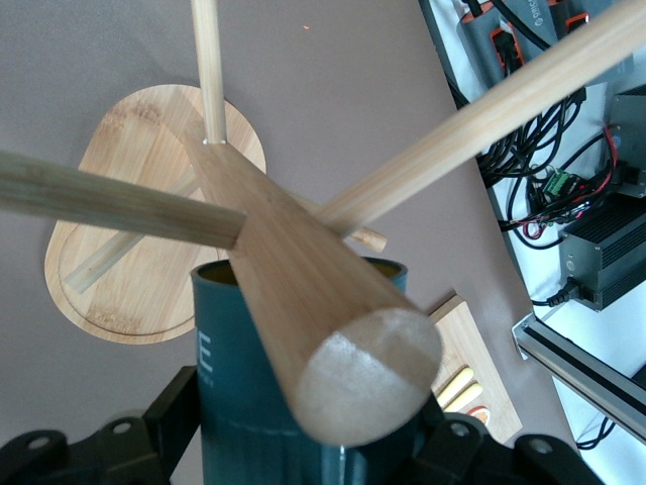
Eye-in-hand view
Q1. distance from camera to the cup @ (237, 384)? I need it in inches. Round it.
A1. Roughly 4 inches from the viewpoint.

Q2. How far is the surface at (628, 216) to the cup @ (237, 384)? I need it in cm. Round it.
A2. Roughly 57 centimetres in a straight line.

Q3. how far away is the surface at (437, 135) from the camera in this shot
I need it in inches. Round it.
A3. About 3 inches from the camera.

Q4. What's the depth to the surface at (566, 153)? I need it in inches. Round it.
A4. 19 inches, roughly.

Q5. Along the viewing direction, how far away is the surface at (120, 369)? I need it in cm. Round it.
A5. I'd say 35 centimetres.

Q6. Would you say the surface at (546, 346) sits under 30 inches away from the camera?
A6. Yep

